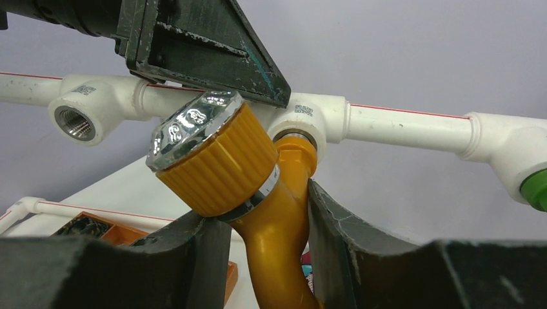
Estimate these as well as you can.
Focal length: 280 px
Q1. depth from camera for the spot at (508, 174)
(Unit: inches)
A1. Close to 6.7 in.

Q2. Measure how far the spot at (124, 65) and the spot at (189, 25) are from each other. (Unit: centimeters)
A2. approx 64.3 cm

